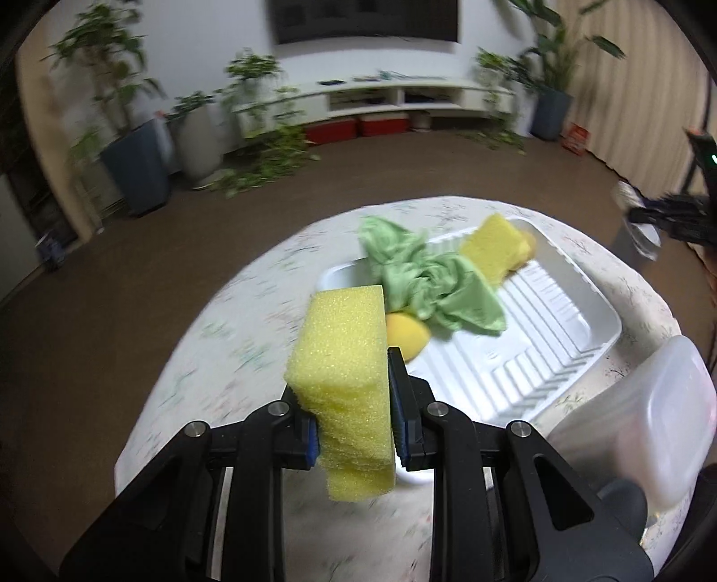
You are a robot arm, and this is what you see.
Which is nearer to us in this shot, the spot at pixel <327, 333> or the spot at pixel <459, 227>?
spot at pixel <327, 333>
Pick the farther one: the spot at pixel <497, 190> or the spot at pixel <441, 230>.
spot at pixel <497, 190>
Let me check the distance from the spot at pixel <327, 333> to the spot at pixel <441, 230>. Report lengths in cm. Roughly is fine.
28
Is the spot at pixel <250, 300> farther from the camera than the spot at pixel <285, 56>, or is it the other way around?
spot at pixel <285, 56>
How much distance separates the camera from the spot at pixel <299, 218>, in cm? Roughly is fine.
112
What's the as-the-crow-flies distance from the spot at pixel <459, 227> to the spot at pixel <299, 218>, in cm? Roughly is fine.
90
